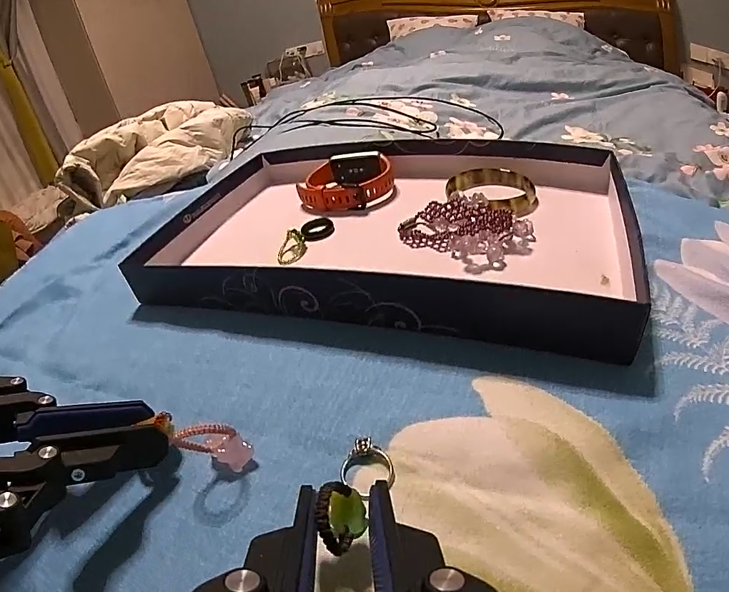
### I'd like the distance from the camera to pixel column 372, row 503.
[A] 36 millimeters
[B] 62 millimeters
[C] 105 millimeters
[C] 105 millimeters

### Checking: how far is pixel column 446, row 272 from my camera right now?
[A] 140 millimeters
[B] 628 millimeters
[C] 231 millimeters
[D] 381 millimeters
[C] 231 millimeters

### Any idea how far pixel column 310, row 57 is from pixel column 582, row 55?
[A] 739 millimeters
[B] 3438 millimeters
[C] 1594 millimeters
[C] 1594 millimeters

### Which of pixel column 154, row 258 or pixel column 181, row 345 is the shorter distance from the camera?
[A] pixel column 181, row 345
[B] pixel column 154, row 258
[A] pixel column 181, row 345

### What's the spatial distance between pixel column 154, row 258 and pixel column 446, row 272?
[A] 100 millimeters
[B] 200 millimeters
[B] 200 millimeters

### What depth would a depth sensor at the camera report for pixel column 582, row 55?
[A] 6222 millimeters
[B] 13264 millimeters
[C] 2919 millimeters
[D] 1369 millimeters
[D] 1369 millimeters

### From this vantage point, how far off is pixel column 417, row 478?
[A] 40 millimeters
[B] 74 millimeters
[C] 254 millimeters
[D] 137 millimeters
[D] 137 millimeters

